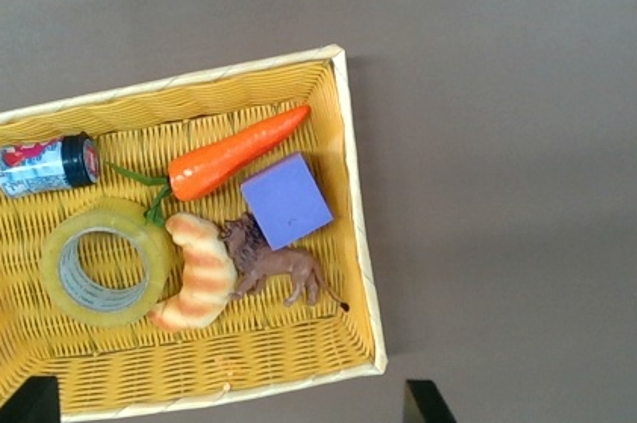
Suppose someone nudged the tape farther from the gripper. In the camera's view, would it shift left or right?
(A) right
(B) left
B
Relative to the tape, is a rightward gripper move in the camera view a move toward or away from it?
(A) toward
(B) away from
B
